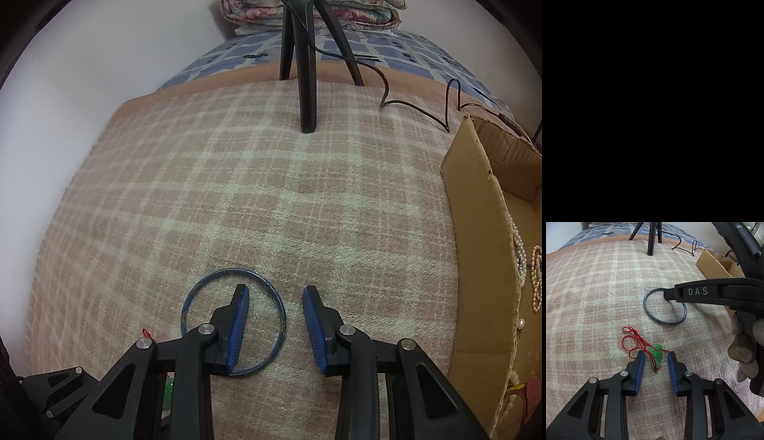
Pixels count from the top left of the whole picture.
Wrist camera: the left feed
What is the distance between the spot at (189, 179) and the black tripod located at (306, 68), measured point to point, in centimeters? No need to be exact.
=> around 16 centimeters
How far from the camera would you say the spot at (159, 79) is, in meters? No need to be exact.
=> around 0.44 meters
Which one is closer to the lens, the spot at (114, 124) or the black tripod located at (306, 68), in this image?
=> the black tripod located at (306, 68)
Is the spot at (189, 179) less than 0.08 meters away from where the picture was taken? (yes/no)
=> no
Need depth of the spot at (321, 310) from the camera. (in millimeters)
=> around 92 millimeters
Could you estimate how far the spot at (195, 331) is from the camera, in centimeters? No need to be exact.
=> around 7 centimeters
